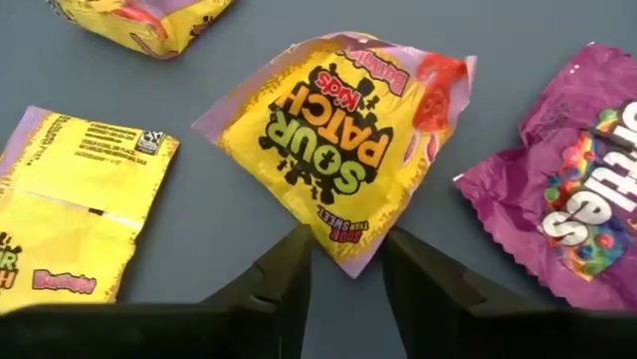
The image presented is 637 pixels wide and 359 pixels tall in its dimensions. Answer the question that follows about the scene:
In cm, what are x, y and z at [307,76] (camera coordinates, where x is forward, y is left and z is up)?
(9.6, 0.4, 3.1)

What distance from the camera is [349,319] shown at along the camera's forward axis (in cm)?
10.4

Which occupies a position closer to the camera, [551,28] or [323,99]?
[323,99]

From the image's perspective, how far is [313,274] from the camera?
0.11 metres

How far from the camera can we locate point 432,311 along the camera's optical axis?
0.232ft

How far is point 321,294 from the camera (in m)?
0.11

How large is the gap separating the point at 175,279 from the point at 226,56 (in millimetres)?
94

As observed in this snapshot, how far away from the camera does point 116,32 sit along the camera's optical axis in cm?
13.6

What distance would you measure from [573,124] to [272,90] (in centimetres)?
9.6

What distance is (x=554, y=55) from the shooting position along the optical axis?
0.12 m

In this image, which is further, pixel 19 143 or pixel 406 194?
pixel 19 143

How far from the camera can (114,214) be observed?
122 millimetres

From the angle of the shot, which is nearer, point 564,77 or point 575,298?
point 575,298

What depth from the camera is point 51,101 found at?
15.2 centimetres

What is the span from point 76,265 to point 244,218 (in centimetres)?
6.5

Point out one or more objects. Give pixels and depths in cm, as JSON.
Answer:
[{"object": "yellow packet", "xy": [343, 110], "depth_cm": 9.4}]

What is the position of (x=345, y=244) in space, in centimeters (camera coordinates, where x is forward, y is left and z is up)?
(10.0, -0.8, -2.0)

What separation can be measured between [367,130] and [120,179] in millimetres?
98
